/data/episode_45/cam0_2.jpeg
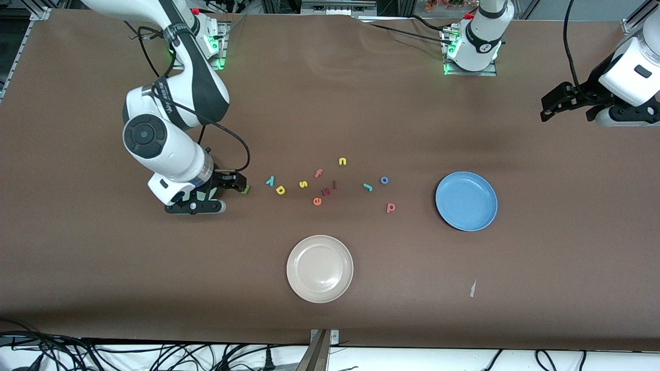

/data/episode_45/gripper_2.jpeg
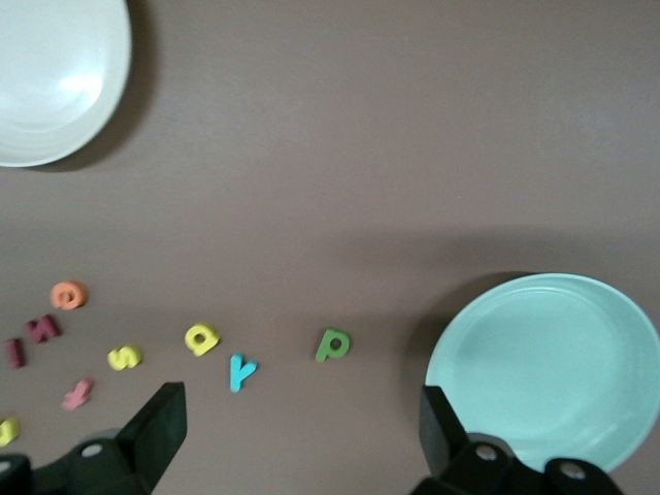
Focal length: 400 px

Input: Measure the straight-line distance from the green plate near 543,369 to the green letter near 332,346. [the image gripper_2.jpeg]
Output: 0.190 m
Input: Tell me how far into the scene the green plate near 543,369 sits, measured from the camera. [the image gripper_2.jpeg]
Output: 0.353 m
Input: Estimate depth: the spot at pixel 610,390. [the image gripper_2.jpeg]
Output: 0.351 m
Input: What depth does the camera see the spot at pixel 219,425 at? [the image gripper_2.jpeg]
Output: 0.379 m
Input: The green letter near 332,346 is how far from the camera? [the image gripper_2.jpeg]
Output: 0.359 m
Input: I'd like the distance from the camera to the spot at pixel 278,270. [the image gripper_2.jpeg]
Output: 0.349 m
